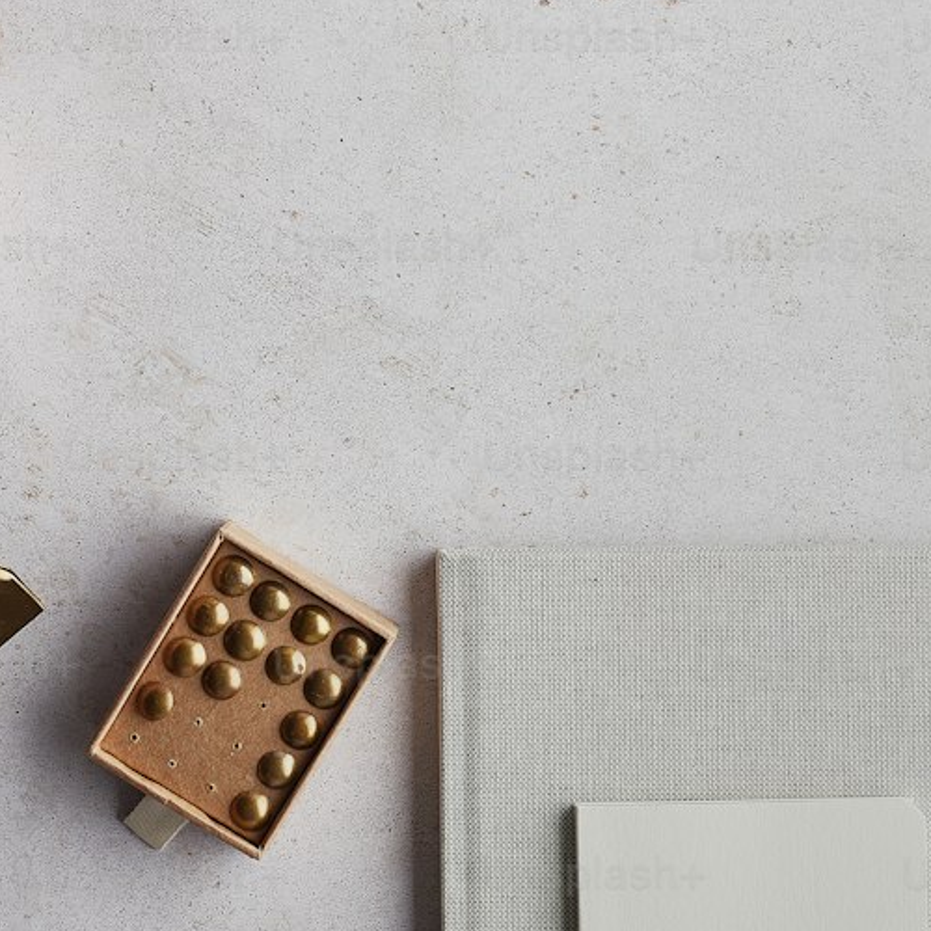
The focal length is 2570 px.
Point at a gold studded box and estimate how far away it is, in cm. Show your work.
Pixel: (241, 693)
Edges: (151, 844), (311, 572)
Span in the image = sqrt((311 - 151)^2 + (844 - 572)^2) = 316 px
True span ≈ 8.0 cm
Distance = focal length * true span / span in the image = 2570 * 8.0 / 316 = 65.1 cm
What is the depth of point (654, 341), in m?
0.68
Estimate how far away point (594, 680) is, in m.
0.67
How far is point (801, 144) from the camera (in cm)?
68.3
